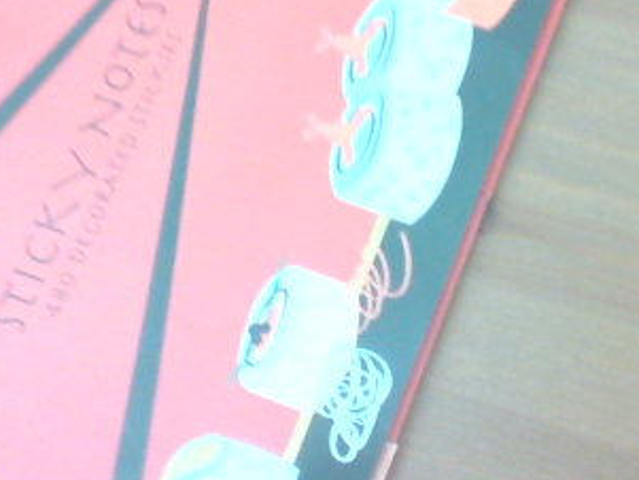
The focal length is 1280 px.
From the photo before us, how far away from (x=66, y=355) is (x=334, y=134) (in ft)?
0.24

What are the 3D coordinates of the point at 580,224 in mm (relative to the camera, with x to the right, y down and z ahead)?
(57, -3, 280)

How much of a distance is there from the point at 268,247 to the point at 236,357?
2.4 cm

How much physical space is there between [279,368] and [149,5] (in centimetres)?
8.5

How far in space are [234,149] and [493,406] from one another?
0.256 ft

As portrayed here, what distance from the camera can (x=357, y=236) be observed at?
0.27 metres

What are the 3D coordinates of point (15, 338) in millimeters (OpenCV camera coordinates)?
(-63, 20, 275)

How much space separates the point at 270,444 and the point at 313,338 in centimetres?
2.3

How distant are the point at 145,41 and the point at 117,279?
5.2 cm

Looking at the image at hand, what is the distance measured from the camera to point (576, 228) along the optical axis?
0.920ft

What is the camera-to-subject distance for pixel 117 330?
274mm

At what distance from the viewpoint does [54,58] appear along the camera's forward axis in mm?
283

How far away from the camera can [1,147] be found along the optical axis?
0.28 meters

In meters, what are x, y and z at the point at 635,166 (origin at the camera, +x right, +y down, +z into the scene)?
(0.070, -0.016, 0.282)

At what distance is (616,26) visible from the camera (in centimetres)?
28.6

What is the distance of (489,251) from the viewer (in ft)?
0.92

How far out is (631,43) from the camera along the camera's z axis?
285 mm

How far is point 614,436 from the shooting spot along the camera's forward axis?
0.28 metres
